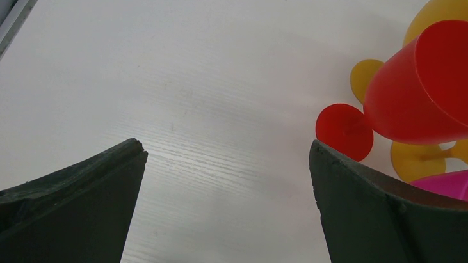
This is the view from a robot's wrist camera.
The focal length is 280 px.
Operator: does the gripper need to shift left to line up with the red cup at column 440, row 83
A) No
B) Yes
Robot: A)
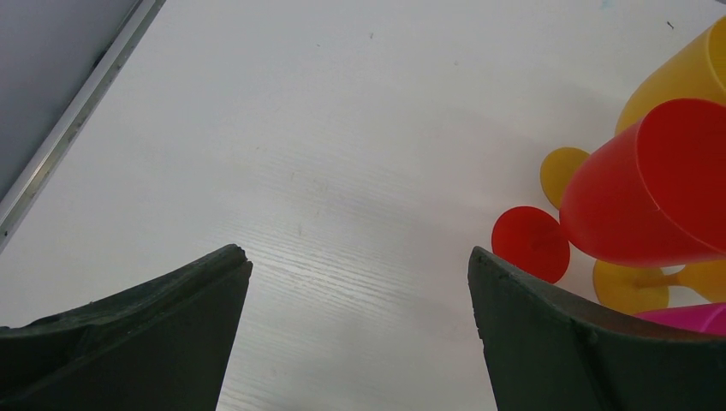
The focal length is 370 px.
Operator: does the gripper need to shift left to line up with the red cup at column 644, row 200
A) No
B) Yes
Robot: A)
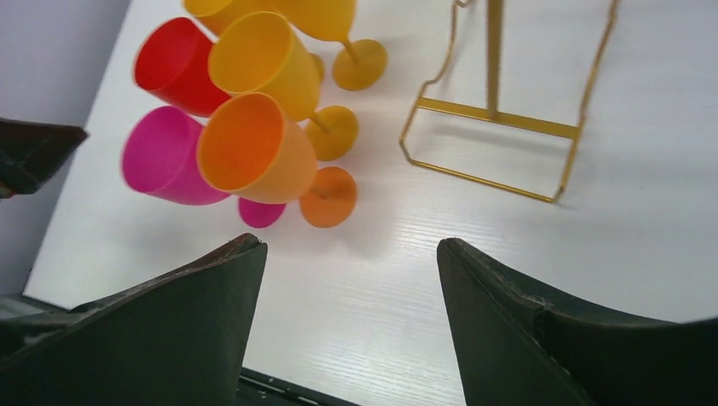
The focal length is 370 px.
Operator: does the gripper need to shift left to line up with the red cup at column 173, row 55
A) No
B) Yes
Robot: B)
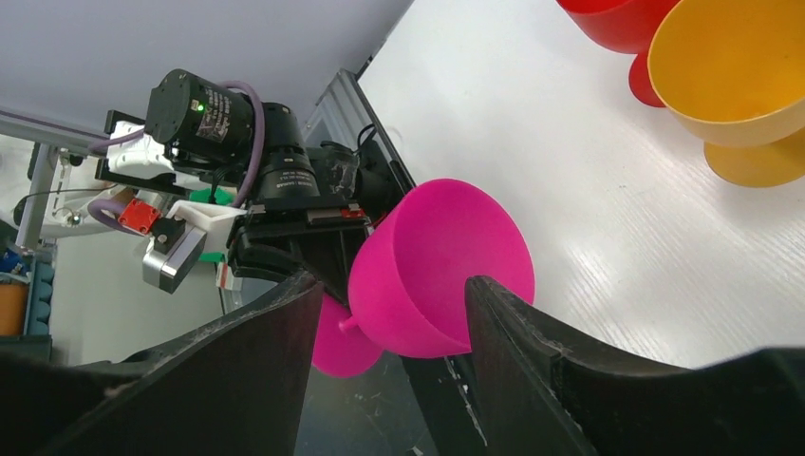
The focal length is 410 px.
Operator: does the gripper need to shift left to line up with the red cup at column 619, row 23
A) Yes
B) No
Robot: B)
